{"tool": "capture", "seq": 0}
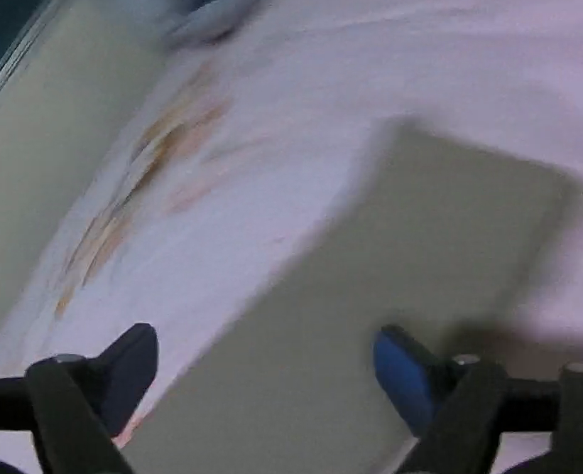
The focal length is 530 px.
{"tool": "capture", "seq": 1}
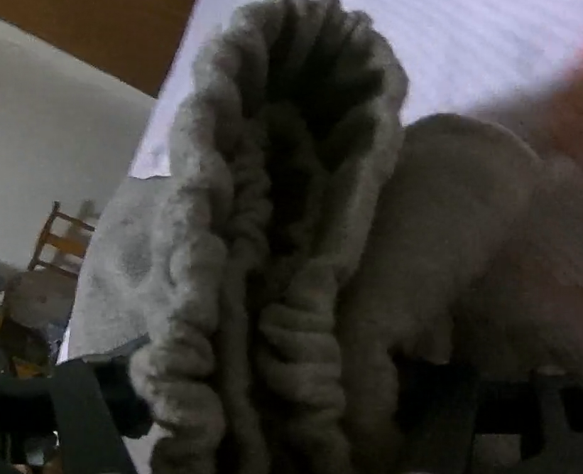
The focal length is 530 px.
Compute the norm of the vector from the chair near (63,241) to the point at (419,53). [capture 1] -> 2333 mm
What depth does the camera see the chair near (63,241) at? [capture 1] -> 2332 mm
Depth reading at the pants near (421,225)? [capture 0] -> 238 mm
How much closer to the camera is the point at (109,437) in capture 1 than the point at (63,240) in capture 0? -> 1056 mm
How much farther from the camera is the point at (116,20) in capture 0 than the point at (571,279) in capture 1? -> 1532 mm
